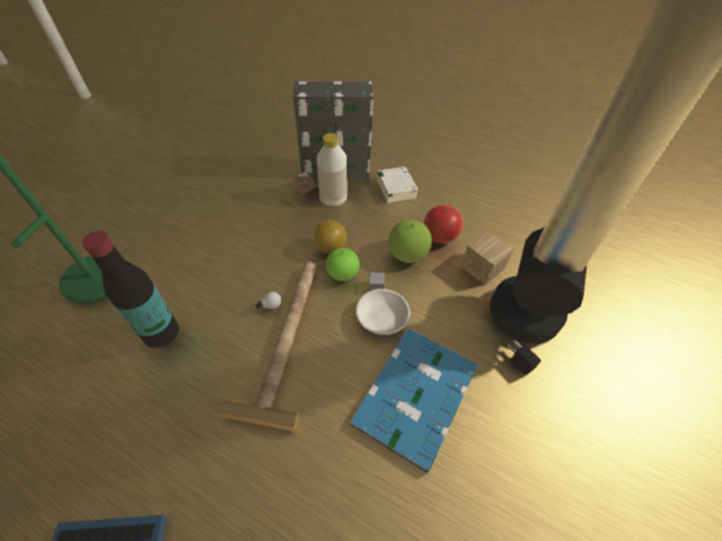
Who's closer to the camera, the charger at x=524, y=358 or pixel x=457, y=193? The charger at x=524, y=358
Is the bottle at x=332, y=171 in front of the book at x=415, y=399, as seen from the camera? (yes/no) No
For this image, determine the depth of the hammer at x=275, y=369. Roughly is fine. 629mm
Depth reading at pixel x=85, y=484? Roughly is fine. 546mm
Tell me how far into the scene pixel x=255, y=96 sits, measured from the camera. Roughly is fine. 1181mm
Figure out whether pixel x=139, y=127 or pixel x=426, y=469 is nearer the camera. Pixel x=426, y=469
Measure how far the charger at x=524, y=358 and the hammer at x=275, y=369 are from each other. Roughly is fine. 390mm
